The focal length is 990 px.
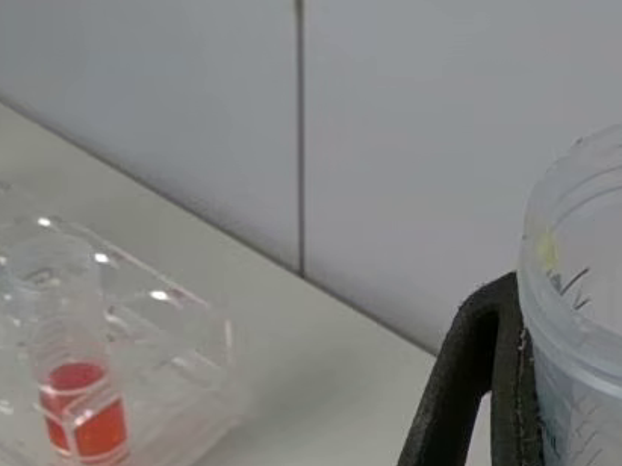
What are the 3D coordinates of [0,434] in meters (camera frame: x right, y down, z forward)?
(-0.133, 0.092, 0.482)

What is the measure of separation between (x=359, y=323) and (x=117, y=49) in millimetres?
197

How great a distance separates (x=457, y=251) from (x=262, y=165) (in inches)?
4.92

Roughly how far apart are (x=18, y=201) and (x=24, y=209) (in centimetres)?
1.1

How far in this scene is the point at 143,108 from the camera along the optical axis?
1.972ft

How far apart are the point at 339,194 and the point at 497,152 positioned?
0.109 meters

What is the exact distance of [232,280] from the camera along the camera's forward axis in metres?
0.569

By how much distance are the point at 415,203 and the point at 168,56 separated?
160 millimetres

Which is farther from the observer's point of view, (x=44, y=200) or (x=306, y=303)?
(x=44, y=200)

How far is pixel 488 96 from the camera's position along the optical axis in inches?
16.81

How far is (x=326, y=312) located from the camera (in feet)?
1.806

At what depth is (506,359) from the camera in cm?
15.0

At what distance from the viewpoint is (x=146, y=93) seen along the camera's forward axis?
592mm

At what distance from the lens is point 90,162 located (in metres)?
0.651

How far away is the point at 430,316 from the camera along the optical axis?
0.522 metres

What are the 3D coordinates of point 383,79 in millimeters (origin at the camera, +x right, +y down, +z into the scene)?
(35, -69, 465)

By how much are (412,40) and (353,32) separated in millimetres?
33

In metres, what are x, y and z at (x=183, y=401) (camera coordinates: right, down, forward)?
(-0.054, 0.076, 0.462)

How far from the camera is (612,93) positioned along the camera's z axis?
38.2cm
